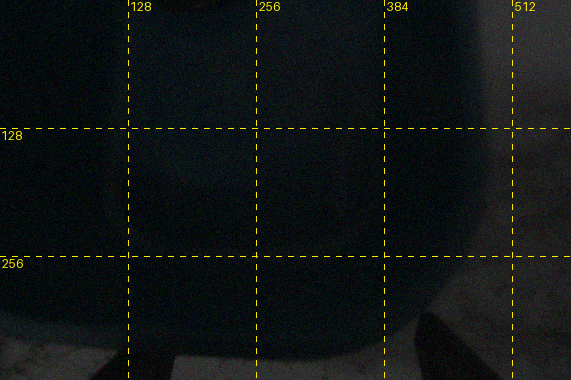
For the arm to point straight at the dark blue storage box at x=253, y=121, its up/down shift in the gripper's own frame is 45mm up.
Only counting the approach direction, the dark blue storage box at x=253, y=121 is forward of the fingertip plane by 77mm.
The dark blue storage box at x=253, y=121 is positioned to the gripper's left.
